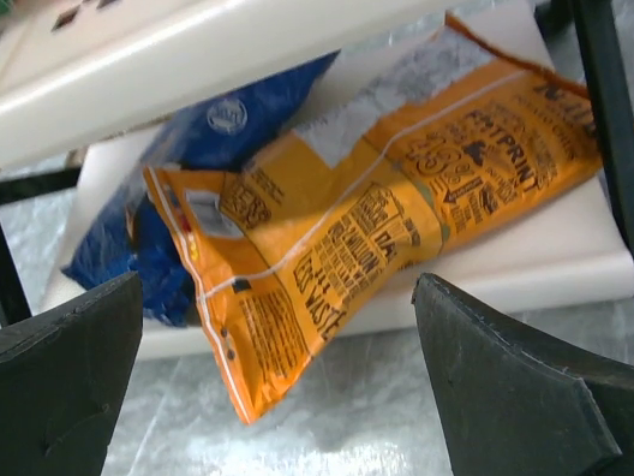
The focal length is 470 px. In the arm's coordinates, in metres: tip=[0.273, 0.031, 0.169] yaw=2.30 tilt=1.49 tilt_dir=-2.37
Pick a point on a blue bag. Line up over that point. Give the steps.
Blue bag: pixel (213, 135)
Where the gripper would land: (419, 402)
Offset right in the image ≈ -0.095 m
Offset up in the image ≈ 0.168 m
Image right, in the arm's axes = (cos(yaw), sin(yaw)) = (cos(2.30), sin(2.30)) = (-0.666, 0.746)
Image up, in the arm's axes = (-sin(yaw), cos(yaw)) = (-0.746, -0.666)
Move = offset right * image right + offset up * image up = -0.095 * (-0.666, 0.746) + 0.168 * (-0.746, -0.666) = (-0.062, -0.183) m
Target = tip + move = (0.273, 0.031) + (-0.062, -0.183) = (0.211, -0.152) m
Length of the move = sqrt((-0.062)^2 + (-0.183)^2) = 0.193 m
Lined up to begin with (within 0.02 m)? 0.193 >= 0.02, so no
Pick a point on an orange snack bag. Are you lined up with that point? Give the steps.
Orange snack bag: pixel (470, 135)
Where the gripper would land: (419, 402)
Offset right in the image ≈ 0.066 m
Offset up in the image ≈ 0.118 m
Image right, in the arm's axes = (cos(yaw), sin(yaw)) = (cos(2.30), sin(2.30)) = (-0.666, 0.746)
Image up, in the arm's axes = (-sin(yaw), cos(yaw)) = (-0.746, -0.666)
Move = offset right * image right + offset up * image up = 0.066 * (-0.666, 0.746) + 0.118 * (-0.746, -0.666) = (-0.132, -0.029) m
Target = tip + move = (0.273, 0.031) + (-0.132, -0.029) = (0.141, 0.002) m
Length of the move = sqrt((-0.132)^2 + (-0.029)^2) = 0.135 m
Lined up (within 0.02 m)? 0.135 >= 0.02, so no
